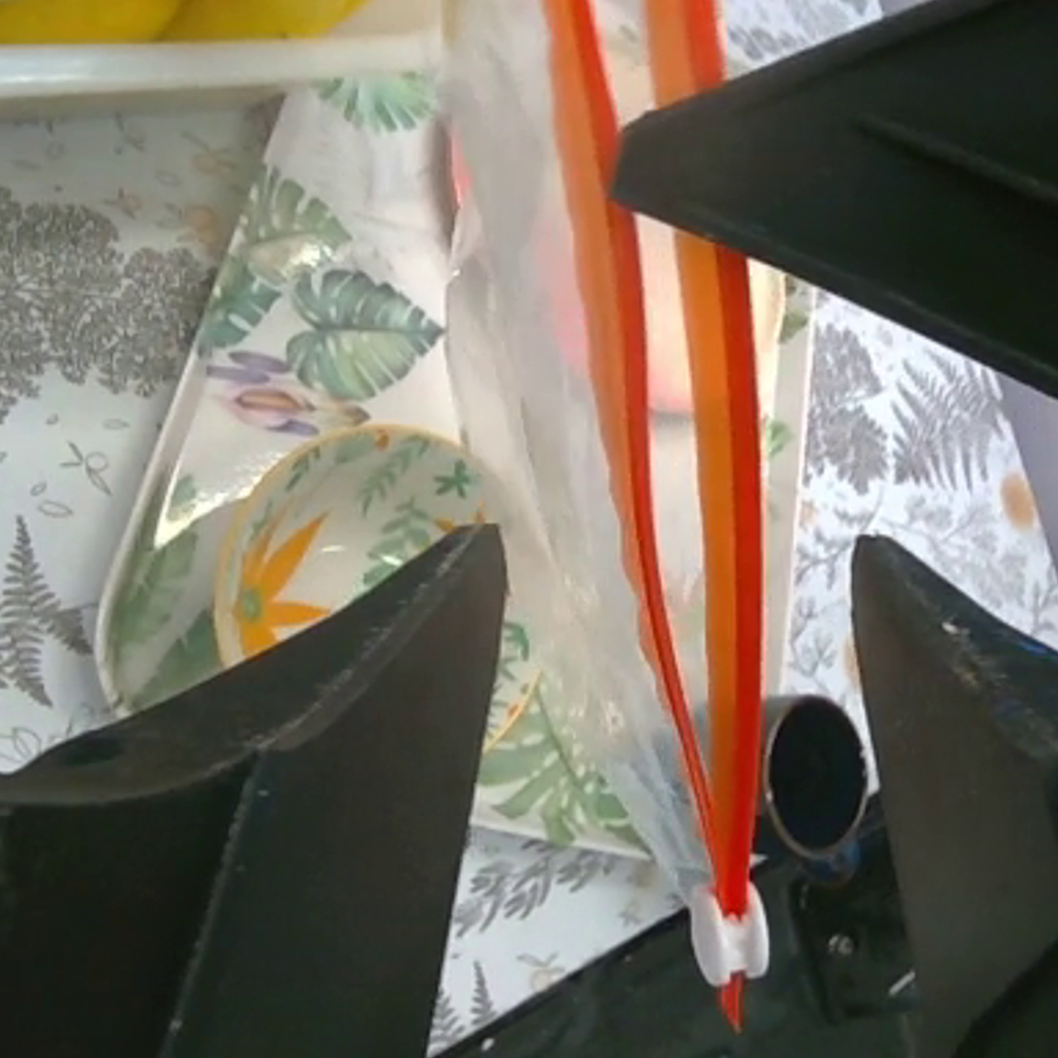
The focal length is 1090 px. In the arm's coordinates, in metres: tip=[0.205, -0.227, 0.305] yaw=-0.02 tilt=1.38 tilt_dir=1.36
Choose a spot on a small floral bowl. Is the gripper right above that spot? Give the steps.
Small floral bowl: pixel (359, 500)
Where the gripper would land: (62, 751)
Gap right in the image: about 0.071 m
Gap up in the image: about 0.093 m
Image right, in the arm's axes = (cos(yaw), sin(yaw)) = (cos(-0.02), sin(-0.02)) = (1.000, -0.020)
Image up, in the arm's axes = (-sin(yaw), cos(yaw)) = (0.020, 1.000)
Move = gap right * image right + gap up * image up = 0.071 * (1.000, -0.020) + 0.093 * (0.020, 1.000) = (0.073, 0.092) m
Target = tip + move = (0.205, -0.227) + (0.073, 0.092) = (0.278, -0.135) m
Length of the move = sqrt(0.073^2 + 0.092^2) = 0.117 m
Lined up (within 0.02 m)? 0.117 >= 0.02, so no
